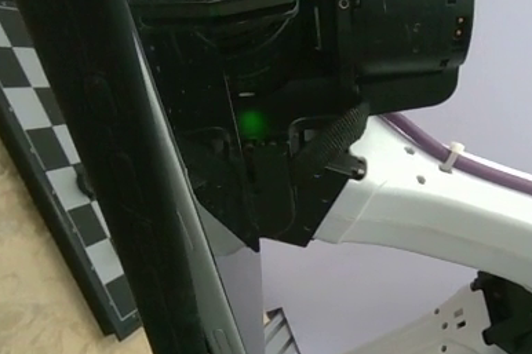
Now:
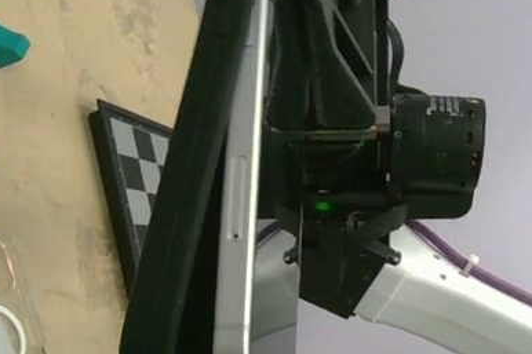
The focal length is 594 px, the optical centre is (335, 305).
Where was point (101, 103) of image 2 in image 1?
out of view
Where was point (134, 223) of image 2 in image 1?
[24, 129]
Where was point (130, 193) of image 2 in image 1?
[10, 93]
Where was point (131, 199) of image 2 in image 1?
[13, 100]
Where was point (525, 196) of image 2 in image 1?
[487, 10]
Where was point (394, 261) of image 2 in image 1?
moved
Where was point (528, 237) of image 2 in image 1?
[495, 60]
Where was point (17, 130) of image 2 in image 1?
out of view
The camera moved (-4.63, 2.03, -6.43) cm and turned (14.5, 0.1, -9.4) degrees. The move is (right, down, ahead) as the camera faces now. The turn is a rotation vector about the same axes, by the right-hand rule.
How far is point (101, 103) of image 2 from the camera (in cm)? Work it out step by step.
Same point in image 1: out of view, so can't triangulate
Estimated depth ≈ 57.0 cm
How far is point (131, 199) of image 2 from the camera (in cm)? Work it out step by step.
Same point in image 1: (13, 100)
Lens distortion: small
Without the rotation = (13, 100) rotated by (-14.5, -0.1, 9.4) degrees = (55, 211)
Disparity in x = 55 - 131 = -76 px
Pixels from centre = 55 - 335 = -280 px
Depth = (focal length * move right - pixels from centre * move ahead) / disparity = (594 * (-4.63) - (-280) * (-6.43)) / (-76) = (-2750.22 - 1800.4) / (-76) = -4550.62 / (-76) = 59.9 cm
